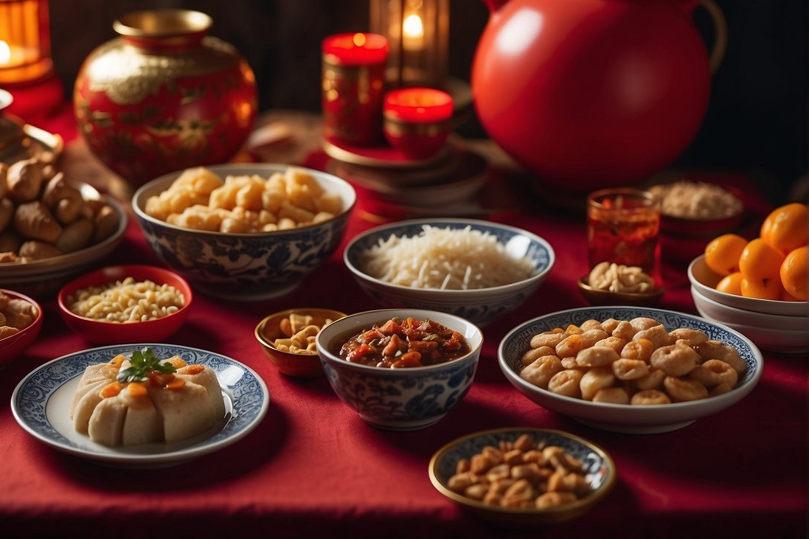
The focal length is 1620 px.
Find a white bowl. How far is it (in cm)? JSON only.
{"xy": [627, 412], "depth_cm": 118.0}
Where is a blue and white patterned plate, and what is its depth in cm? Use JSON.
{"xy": [63, 383], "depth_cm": 127.4}
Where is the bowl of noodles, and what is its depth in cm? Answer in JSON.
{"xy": [450, 266], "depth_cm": 140.1}
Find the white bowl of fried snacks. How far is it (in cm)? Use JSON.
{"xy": [629, 366], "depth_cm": 119.9}
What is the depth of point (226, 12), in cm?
207.3
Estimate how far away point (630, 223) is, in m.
1.462
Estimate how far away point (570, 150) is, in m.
1.615
